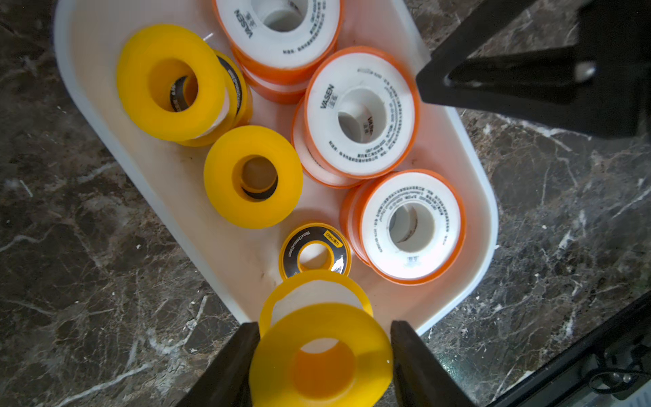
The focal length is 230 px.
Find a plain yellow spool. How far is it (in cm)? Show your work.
Position in the image: (249, 141)
Edge pixels: (204, 177), (302, 177)
Span in pixels = 302 − 204 = 98 px
Actual span ≈ 5.8 cm
Distance = focal length × actual span / span in pixels = 230 × 5.8 / 98 = 13.6 cm
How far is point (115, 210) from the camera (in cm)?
16.9
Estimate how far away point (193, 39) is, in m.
0.125
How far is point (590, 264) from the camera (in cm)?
24.2
